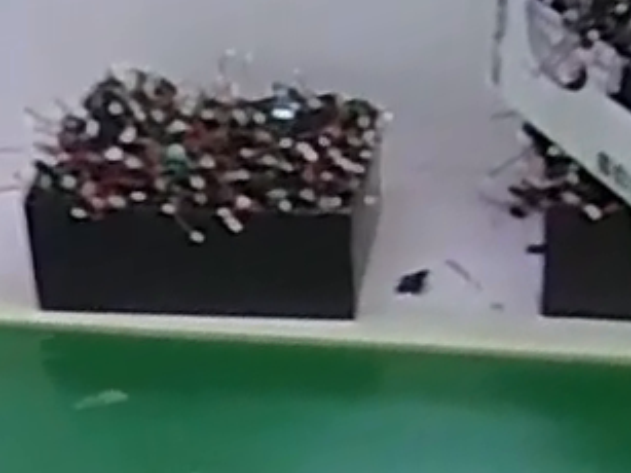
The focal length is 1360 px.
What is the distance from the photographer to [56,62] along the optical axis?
4.101ft

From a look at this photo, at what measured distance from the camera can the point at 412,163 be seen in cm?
104.7

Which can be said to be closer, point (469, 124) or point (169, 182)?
point (169, 182)

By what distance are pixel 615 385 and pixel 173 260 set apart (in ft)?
1.072

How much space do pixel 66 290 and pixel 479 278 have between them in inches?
11.71

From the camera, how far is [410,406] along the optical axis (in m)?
1.133

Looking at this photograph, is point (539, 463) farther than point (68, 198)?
Yes

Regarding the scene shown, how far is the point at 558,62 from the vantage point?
35.45 inches

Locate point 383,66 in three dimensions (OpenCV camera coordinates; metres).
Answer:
(0.052, -0.129, 1.044)

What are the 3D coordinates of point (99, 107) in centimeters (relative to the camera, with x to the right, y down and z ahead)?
(-15.5, -9.2, 98.0)

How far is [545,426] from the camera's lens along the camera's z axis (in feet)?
3.446

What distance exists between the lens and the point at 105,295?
0.967m

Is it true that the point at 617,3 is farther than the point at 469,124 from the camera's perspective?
No

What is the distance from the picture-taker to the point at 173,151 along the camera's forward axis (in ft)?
3.066

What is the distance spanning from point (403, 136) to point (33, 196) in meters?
0.282

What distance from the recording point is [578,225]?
902 mm

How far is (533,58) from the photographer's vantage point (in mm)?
954

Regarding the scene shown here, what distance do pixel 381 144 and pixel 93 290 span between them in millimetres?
249

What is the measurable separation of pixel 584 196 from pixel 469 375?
0.218m

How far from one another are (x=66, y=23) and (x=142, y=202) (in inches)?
14.20

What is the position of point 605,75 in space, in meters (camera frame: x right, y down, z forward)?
(0.185, -0.103, 0.873)
